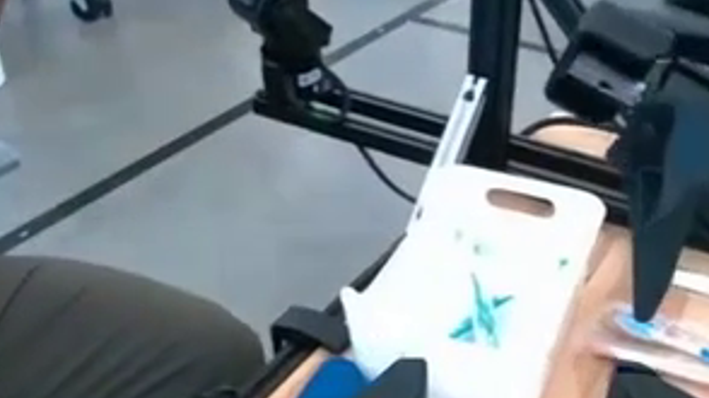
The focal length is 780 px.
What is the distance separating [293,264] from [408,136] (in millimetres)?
1251

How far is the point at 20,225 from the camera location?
2.219m

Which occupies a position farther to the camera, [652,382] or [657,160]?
[657,160]

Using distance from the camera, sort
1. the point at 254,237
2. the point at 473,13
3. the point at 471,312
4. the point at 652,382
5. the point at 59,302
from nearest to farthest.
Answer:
the point at 652,382, the point at 471,312, the point at 473,13, the point at 59,302, the point at 254,237

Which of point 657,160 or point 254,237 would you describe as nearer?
point 657,160

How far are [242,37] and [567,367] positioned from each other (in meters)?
2.922

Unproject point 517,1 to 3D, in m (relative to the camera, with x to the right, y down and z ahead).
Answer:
(0.137, -0.163, 0.651)

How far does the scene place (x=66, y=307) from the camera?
2.639 ft

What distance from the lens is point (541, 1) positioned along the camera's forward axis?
2.080ft

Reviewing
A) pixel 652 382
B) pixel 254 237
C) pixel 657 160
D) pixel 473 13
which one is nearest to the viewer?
pixel 652 382

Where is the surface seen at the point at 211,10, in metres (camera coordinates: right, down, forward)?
(-0.604, -0.805, 3.536)

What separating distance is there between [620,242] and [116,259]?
1.648 meters

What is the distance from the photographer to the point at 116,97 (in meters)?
2.854

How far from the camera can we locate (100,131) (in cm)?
265.4

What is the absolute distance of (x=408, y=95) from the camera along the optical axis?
9.191 feet

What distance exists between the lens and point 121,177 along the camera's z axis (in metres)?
2.414

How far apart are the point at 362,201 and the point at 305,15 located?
1.472 meters

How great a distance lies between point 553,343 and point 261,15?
469 millimetres

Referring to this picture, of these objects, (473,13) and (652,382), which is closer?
(652,382)

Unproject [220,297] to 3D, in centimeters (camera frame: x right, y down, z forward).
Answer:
(-31.7, 24.2, 193.0)

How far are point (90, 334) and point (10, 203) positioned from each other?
5.490ft

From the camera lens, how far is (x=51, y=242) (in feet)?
7.057

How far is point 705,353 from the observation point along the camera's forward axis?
54.2 centimetres
